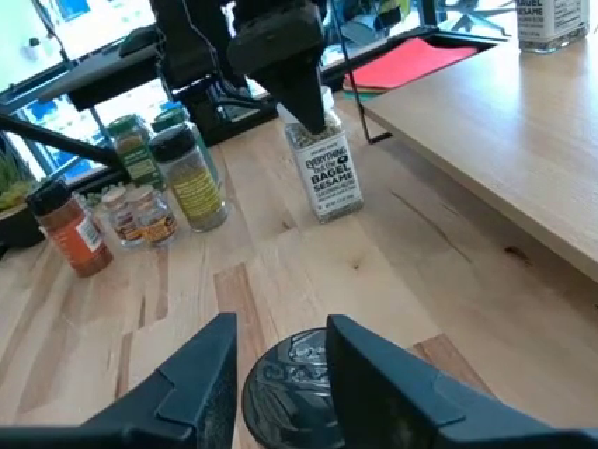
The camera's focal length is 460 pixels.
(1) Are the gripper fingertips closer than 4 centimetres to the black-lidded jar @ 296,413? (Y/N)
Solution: Y
